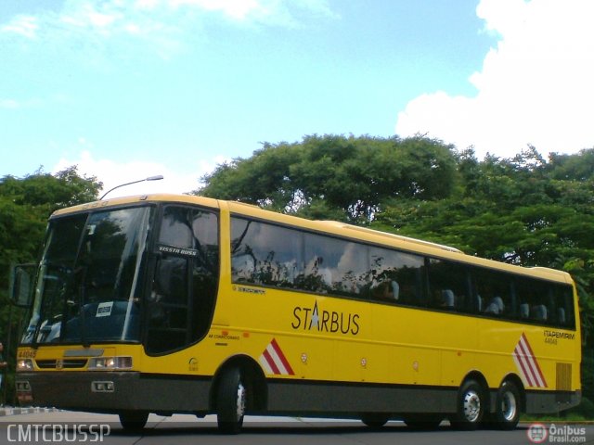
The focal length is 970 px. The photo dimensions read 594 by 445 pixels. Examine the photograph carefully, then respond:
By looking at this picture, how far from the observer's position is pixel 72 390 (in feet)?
40.5

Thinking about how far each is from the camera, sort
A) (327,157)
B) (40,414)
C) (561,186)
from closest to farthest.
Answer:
1. (40,414)
2. (561,186)
3. (327,157)

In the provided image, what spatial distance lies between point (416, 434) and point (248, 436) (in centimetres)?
407

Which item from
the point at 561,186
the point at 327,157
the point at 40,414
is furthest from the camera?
the point at 327,157

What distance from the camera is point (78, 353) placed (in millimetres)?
12430

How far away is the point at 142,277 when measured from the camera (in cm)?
1241

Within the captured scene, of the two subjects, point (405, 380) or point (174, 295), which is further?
point (405, 380)

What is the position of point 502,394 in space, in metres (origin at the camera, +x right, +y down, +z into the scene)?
(4.09, 3.42, 19.31)

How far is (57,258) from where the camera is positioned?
13.5 meters

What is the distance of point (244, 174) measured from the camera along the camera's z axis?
166 ft

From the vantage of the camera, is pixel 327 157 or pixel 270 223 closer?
pixel 270 223

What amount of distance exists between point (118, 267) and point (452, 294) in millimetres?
7729

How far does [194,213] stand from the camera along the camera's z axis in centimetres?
1327

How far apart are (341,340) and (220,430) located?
9.30 ft

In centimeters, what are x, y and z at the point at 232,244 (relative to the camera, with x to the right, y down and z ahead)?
(-91, 31, 1366)

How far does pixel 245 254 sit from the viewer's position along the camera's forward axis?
1381 cm

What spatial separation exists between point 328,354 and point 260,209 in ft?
8.45

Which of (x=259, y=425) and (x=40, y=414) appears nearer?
(x=259, y=425)

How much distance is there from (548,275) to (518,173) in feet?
69.0

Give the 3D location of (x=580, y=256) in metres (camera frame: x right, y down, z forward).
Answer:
(9.12, 1.09, 31.25)

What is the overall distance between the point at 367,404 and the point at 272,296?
298 cm

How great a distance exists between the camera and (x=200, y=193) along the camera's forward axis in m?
52.8

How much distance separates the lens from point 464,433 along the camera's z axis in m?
17.2
